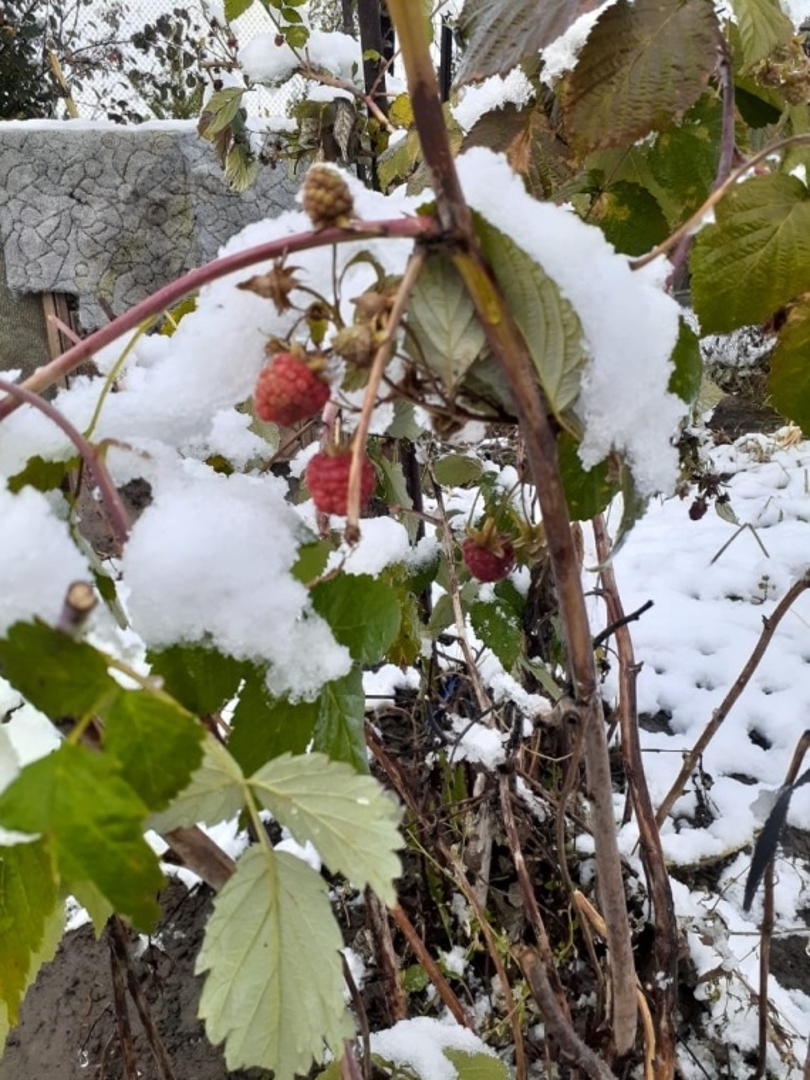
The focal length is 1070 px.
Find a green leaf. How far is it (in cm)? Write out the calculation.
Pixel: (273, 968)
Opposite edges: (262, 846), (282, 1079)
Size in pixels = √((282 - 262)² + (1079 - 846)²) = 234 px
True size ≈ 6.1 cm
Distance = focal length · true size / size in pixels = 1070 · 6.1 / 234 = 27.9 cm
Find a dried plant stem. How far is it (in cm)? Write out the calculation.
Pixel: (374, 388)
Opposite edges: (348, 539), (417, 249)
Size in pixels = √((417 - 348)² + (539 - 249)²) = 298 px
True size ≈ 7.2 cm
Distance = focal length · true size / size in pixels = 1070 · 7.2 / 298 = 25.9 cm
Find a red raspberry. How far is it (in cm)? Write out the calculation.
Pixel: (289, 391)
Opposite edges: (253, 397), (327, 384)
Size in pixels = √((327 - 253)² + (397 - 384)²) = 75 px
True size ≈ 2.0 cm
Distance = focal length · true size / size in pixels = 1070 · 2.0 / 75 = 28.5 cm
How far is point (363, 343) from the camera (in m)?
0.27
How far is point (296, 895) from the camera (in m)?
0.28
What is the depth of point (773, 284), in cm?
38.4
